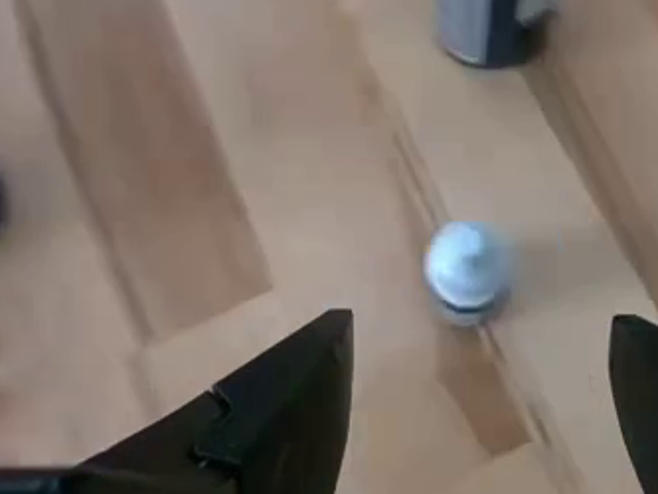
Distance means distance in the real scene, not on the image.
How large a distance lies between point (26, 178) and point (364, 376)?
0.116m

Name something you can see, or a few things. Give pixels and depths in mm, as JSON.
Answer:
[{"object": "tiny food coloring bottle", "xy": [463, 269], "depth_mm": 124}]

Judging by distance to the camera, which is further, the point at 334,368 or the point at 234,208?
the point at 234,208

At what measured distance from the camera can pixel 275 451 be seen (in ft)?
0.226

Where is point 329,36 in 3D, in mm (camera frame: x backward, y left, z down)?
(-196, -1, -64)

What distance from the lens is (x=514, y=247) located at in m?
0.167

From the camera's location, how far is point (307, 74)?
0.635 ft

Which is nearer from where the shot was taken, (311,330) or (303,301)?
(311,330)

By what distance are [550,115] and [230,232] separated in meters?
0.096

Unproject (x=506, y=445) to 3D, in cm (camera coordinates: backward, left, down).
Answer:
(-15.5, -4.4, 4.9)

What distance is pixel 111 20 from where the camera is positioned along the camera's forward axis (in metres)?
0.212

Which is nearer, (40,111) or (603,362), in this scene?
(603,362)

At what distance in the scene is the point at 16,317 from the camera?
0.191 m

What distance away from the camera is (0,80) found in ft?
0.701

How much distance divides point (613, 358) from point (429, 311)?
2.75 inches

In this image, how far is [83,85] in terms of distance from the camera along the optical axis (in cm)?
20.8

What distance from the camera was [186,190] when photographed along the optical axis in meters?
0.191

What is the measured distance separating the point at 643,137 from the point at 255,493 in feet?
0.492
